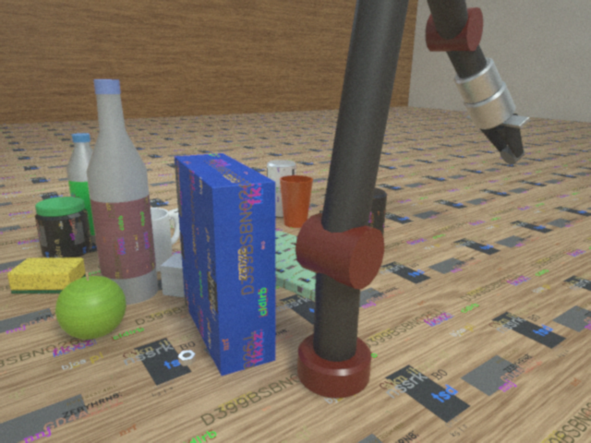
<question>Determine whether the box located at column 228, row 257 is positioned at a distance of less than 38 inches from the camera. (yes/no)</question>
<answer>yes</answer>
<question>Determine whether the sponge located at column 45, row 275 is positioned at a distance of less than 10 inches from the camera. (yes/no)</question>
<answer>no</answer>
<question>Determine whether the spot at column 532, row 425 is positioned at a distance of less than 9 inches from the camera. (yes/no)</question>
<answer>no</answer>
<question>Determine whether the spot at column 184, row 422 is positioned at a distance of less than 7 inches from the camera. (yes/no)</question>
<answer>no</answer>
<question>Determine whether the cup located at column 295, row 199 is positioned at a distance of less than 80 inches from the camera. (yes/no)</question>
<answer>yes</answer>
